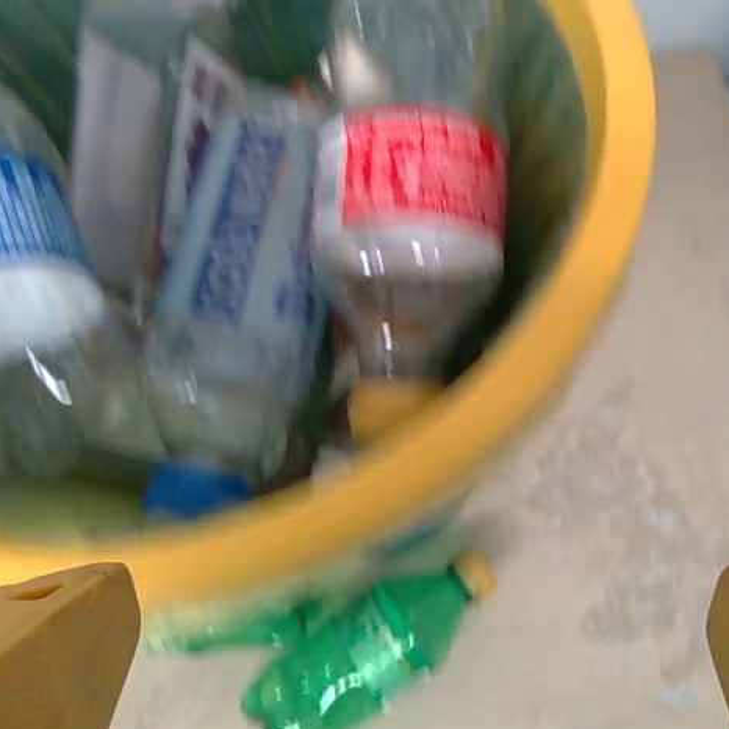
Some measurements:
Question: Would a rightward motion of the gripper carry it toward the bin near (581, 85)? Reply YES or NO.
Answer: YES

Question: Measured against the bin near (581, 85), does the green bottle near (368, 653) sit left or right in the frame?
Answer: left

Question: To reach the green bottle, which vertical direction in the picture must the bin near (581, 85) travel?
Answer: down

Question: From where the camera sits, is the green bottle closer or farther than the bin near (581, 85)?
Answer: farther

